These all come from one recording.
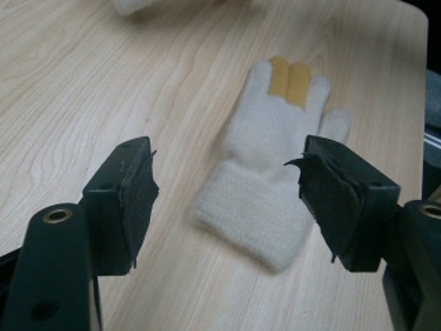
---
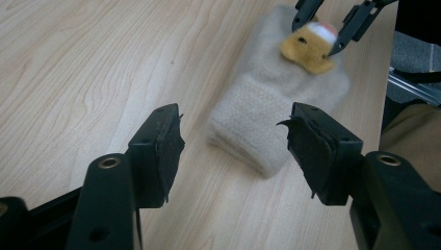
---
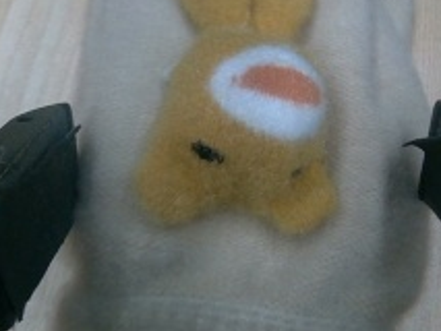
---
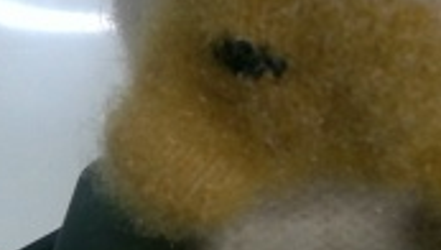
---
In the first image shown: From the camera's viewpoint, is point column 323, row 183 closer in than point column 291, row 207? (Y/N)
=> Y.
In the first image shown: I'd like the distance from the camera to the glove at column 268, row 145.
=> 8.9 in.
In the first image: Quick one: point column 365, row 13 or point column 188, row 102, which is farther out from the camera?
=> Point column 365, row 13.
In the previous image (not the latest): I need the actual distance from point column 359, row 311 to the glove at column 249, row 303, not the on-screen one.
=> 1.1 in.
